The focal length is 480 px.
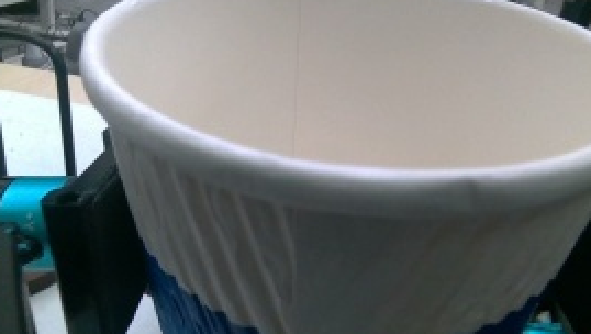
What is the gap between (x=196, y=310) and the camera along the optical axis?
0.063m

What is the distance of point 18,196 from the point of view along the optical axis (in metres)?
0.082

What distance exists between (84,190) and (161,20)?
0.113 feet

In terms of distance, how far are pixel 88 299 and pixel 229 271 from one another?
0.038 meters

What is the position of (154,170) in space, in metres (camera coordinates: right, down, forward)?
(-0.016, 0.000, 0.053)

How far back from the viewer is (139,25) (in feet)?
0.268

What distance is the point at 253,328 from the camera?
58 mm

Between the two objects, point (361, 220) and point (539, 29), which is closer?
point (361, 220)

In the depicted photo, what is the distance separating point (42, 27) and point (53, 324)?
2.714 m

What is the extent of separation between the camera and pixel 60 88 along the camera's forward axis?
11.23 inches

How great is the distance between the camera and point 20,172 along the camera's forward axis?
381mm

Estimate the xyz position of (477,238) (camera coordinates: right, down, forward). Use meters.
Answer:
(0.018, 0.007, 0.047)

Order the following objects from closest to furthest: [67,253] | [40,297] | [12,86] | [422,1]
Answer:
[67,253] < [422,1] < [40,297] < [12,86]

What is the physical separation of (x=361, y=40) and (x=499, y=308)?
7.4cm

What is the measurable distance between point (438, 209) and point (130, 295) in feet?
0.206

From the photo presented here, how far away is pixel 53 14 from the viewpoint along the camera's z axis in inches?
100.86

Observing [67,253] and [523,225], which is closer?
[523,225]

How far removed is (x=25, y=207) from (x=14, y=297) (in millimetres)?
27

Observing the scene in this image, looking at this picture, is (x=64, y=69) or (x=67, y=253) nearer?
(x=67, y=253)

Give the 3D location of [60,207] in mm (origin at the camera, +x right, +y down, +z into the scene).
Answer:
(-36, 6, 72)

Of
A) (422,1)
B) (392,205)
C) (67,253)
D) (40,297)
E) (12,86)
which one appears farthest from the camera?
(12,86)

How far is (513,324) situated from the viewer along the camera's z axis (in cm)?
6.1

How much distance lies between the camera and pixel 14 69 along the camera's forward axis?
57.9 cm
